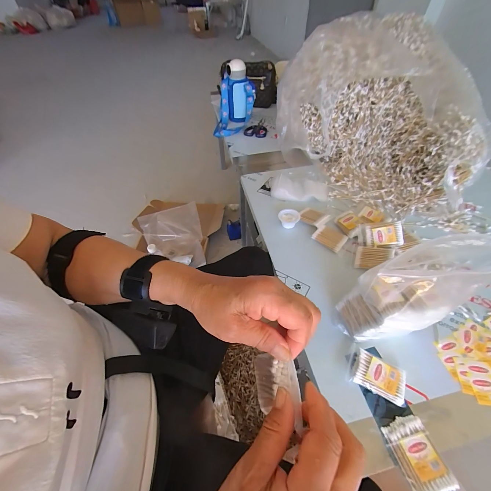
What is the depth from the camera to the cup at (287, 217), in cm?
61.4
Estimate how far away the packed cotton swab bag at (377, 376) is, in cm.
38.3
